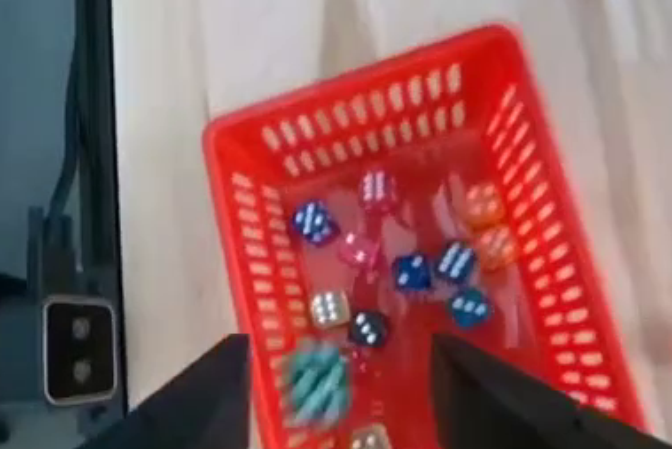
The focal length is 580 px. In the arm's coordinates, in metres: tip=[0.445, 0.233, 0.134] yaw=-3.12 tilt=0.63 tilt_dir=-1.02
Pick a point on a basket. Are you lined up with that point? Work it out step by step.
Basket: at (433, 114)
Going straight down, the gripper lands at: (435, 356)
Error right in the image ≈ 0.006 m
Error up in the image ≈ 0.094 m
Image right, in the arm's axes = (cos(yaw), sin(yaw)) = (cos(-3.12), sin(-3.12)) = (-1.000, -0.022)
Image up, in the arm's axes = (-sin(yaw), cos(yaw)) = (0.022, -1.000)
Move = error right × image right + error up × image up = 0.006 × (-1.000, -0.022) + 0.094 × (0.022, -1.000) = (-0.004, -0.094) m
New position = tip + move = (0.445, 0.233) + (-0.004, -0.094) = (0.441, 0.139) m
Distance to move = √((-0.004)² + (-0.094)²) = 0.094 m
Lined up (within 0.02 m)? 0.094 ≥ 0.02, so no
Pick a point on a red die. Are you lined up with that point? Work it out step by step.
Red die: at (378, 185)
Going straight down, the gripper lands at: (435, 356)
Error right in the image ≈ -0.018 m
Error up in the image ≈ 0.067 m
Image right, in the arm's axes = (cos(yaw), sin(yaw)) = (cos(-3.12), sin(-3.12)) = (-1.000, -0.022)
Image up, in the arm's axes = (-sin(yaw), cos(yaw)) = (0.022, -1.000)
Move = error right × image right + error up × image up = -0.018 × (-1.000, -0.022) + 0.067 × (0.022, -1.000) = (0.019, -0.067) m
New position = tip + move = (0.445, 0.233) + (0.019, -0.067) = (0.464, 0.166) m
Distance to move = √(0.019² + (-0.067)²) = 0.070 m
Lined up (within 0.02 m)? 0.070 ≥ 0.02, so no
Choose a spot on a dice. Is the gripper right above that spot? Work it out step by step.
Dice: at (314, 226)
Going straight down, the gripper lands at: (435, 356)
Error right in the image ≈ -0.045 m
Error up in the image ≈ 0.053 m
Image right, in the arm's axes = (cos(yaw), sin(yaw)) = (cos(-3.12), sin(-3.12)) = (-1.000, -0.022)
Image up, in the arm's axes = (-sin(yaw), cos(yaw)) = (0.022, -1.000)
Move = error right × image right + error up × image up = -0.045 × (-1.000, -0.022) + 0.053 × (0.022, -1.000) = (0.046, -0.052) m
New position = tip + move = (0.445, 0.233) + (0.046, -0.052) = (0.491, 0.181) m
Distance to move = √(0.046² + (-0.052)²) = 0.069 m
Lined up (within 0.02 m)? 0.069 ≥ 0.02, so no
